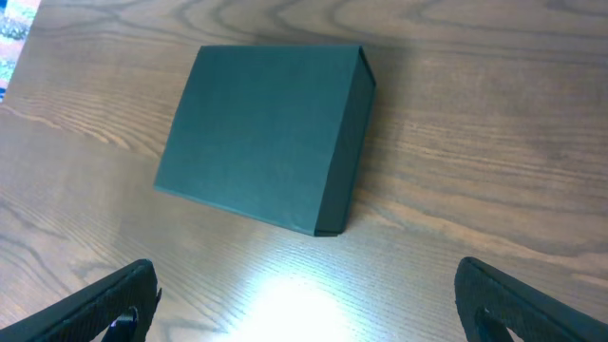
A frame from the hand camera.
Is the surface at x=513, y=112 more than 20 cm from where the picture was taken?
yes
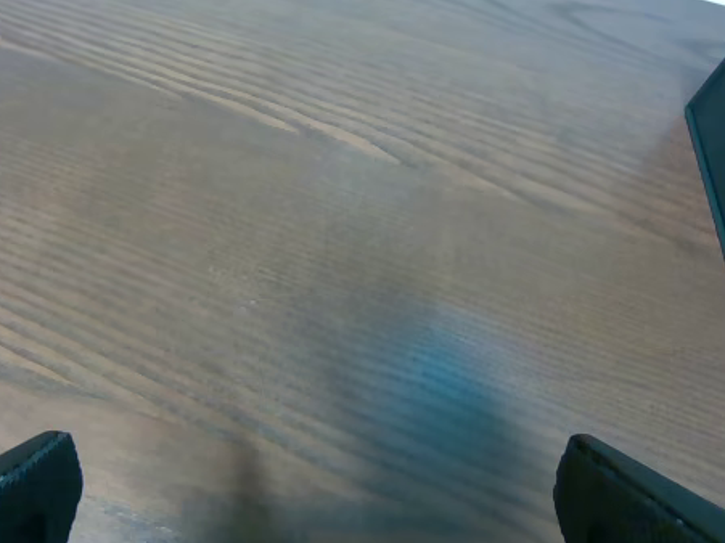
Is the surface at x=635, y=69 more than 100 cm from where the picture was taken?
no
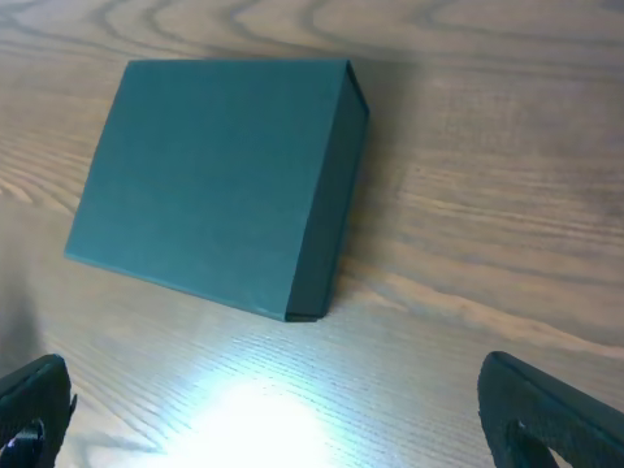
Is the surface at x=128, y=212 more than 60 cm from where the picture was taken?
no
